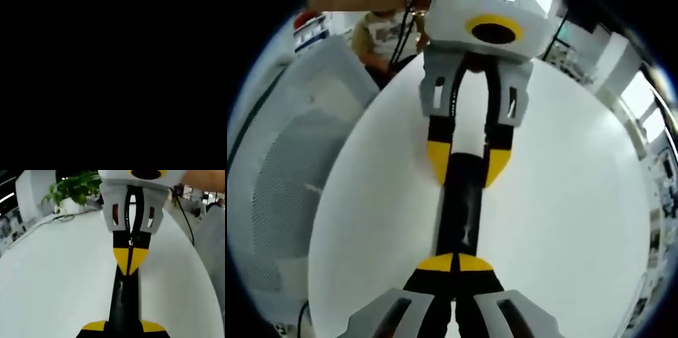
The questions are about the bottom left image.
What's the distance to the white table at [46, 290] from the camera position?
168 mm
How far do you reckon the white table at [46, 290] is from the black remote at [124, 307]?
159 mm
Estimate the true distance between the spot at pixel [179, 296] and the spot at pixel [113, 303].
107 mm
